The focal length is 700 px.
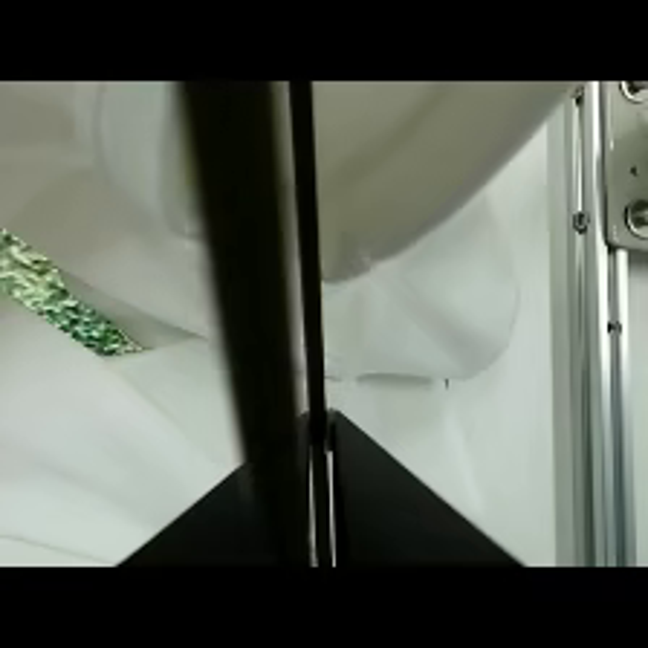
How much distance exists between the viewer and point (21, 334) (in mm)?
239

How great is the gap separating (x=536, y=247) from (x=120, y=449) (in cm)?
21.7

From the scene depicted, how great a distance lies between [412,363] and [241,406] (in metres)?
0.07

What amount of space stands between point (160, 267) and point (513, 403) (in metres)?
0.17

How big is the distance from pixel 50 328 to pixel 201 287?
0.05m

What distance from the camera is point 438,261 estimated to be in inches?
11.02

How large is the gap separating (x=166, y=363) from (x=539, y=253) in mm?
191

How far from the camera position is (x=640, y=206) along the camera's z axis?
335mm

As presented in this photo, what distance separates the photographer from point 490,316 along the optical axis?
0.30m

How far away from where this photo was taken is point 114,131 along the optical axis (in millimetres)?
242

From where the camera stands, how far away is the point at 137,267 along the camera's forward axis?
0.25 metres

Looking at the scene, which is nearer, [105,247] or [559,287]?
[105,247]

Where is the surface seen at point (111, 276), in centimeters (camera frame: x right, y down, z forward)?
(-6.8, -2.1, 24.7)

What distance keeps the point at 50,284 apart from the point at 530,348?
216 mm

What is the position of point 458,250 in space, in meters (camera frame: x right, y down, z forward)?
(0.064, -0.035, 0.286)

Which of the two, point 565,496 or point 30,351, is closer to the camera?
point 30,351

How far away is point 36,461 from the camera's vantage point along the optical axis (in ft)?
0.78

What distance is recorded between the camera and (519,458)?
0.32 meters

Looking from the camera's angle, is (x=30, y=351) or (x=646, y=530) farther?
(x=646, y=530)

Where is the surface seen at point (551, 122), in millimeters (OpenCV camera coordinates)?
(124, -106, 347)

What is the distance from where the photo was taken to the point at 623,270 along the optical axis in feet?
1.11
